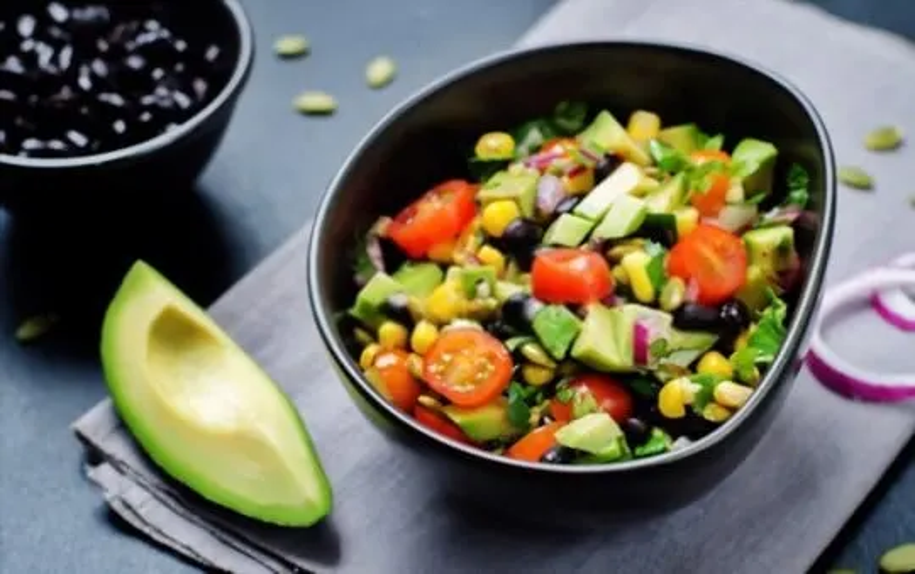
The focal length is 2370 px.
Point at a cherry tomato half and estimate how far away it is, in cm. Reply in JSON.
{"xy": [468, 366], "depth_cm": 66.1}
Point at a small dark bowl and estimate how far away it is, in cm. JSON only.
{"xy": [507, 104], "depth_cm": 74.0}
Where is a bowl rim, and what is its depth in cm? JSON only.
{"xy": [627, 466], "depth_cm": 62.1}
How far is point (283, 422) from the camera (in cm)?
70.0
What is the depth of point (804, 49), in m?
0.809
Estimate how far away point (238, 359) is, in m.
0.721
